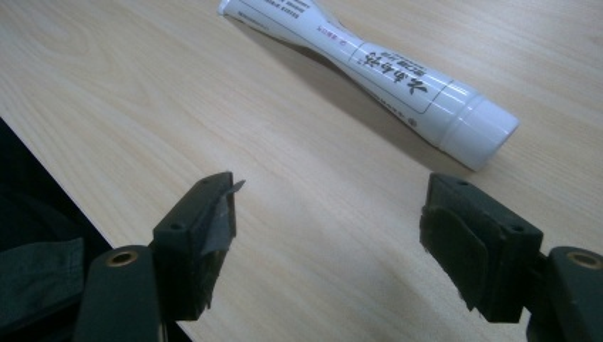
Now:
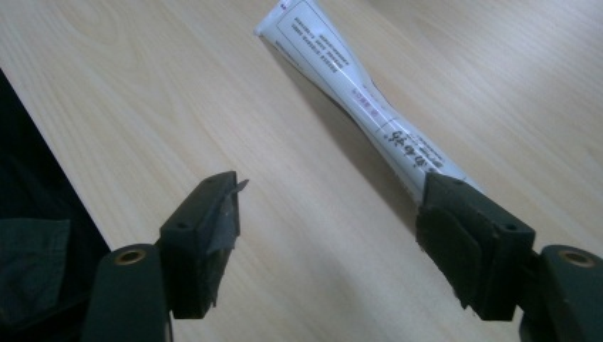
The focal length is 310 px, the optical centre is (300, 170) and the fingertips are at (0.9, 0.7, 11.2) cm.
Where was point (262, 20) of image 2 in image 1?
out of view
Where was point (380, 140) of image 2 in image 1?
[353, 66]
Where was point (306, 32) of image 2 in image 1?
out of view
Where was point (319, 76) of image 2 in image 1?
[283, 27]
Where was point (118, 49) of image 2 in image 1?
[90, 57]
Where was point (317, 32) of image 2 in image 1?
out of view
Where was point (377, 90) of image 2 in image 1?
[344, 28]
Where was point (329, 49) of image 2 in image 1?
out of view
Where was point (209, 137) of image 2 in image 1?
[188, 113]
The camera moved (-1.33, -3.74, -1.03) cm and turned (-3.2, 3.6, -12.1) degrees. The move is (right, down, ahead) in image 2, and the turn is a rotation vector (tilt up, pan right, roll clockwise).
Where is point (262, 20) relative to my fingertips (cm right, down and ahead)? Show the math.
In image 1: out of view, so can't triangulate
Estimated depth ~ 21.3 cm
Right of the camera = (x - centre x) * depth / focal length = (262 - 300) * 21.3 / 310 = -2.6 cm
Down from the camera = (y - centre y) * depth / focal length = (20 - 170) * 21.3 / 310 = -10.3 cm
Offset = (right, down, depth) - fingertips = (-2.6, -10.3, 21.3) - (0.9, 0.7, 11.2) = (-3.5, -11.0, 10.1) cm
Would the fingertips close on that exact spot? no
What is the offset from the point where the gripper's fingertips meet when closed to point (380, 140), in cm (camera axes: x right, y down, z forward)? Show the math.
In image 1: (353, 66)
Lens distortion: small
Without the rotation = (353, 66) rotated by (3.2, -3.6, 12.1) degrees = (357, 59)
Disparity in y = 59 - 140 = -81 px
Pixels from centre = 59 - 170 = -111 px
Depth = (focal length * move down - pixels from centre * move ahead) / disparity = (310 * (-3.74) - (-111) * (-1.03)) / (-81) = (-1159.4 - 114.33) / (-81) = -1273.73 / (-81) = 15.7 cm
Right of the camera = (x - centre x) * depth / focal length = (380 - 300) * 15.7 / 310 = 4.1 cm
Down from the camera = (y - centre y) * depth / focal length = (140 - 170) * 15.7 / 310 = -1.5 cm
Offset = (right, down, depth) - fingertips = (4.1, -1.5, 15.7) - (0.9, 0.7, 11.2) = (3.2, -2.2, 4.5) cm
Would the fingertips close on that exact spot? no
